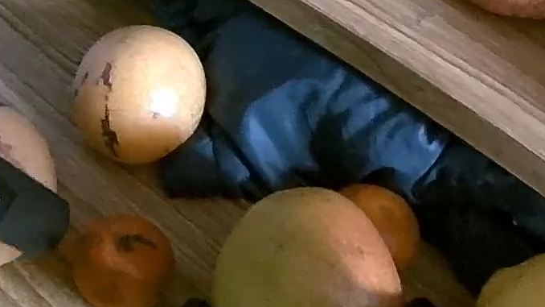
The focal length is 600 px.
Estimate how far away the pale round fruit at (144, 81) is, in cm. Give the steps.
True span ≈ 4.5 cm
Edges: (113, 159), (165, 30)
Apparent span = √((165 − 113)² + (159 − 30)²) = 139 px
Distance = focal length × true span ÷ apparent span = 600 × 4.5 ÷ 139 = 19.4 cm
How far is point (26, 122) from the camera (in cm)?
16.2
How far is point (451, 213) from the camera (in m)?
0.194
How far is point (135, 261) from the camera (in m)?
0.159
